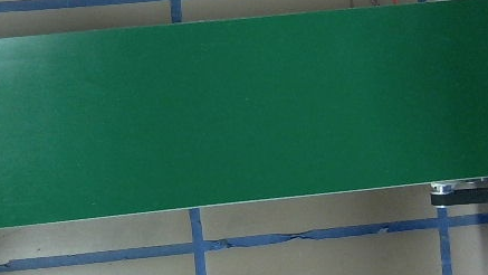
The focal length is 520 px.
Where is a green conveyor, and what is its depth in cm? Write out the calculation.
Location: (12, 132)
Opposite edges: (209, 23), (225, 201)
Size in pixels = √((225 - 209)² + (201 - 23)²) = 179 px
True size ≈ 14.5 cm
Depth = focal length · true size / size in pixels = 520 · 14.5 / 179 = 42.1 cm
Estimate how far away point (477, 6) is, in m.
0.432
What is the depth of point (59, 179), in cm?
41.3
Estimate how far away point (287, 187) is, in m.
0.423
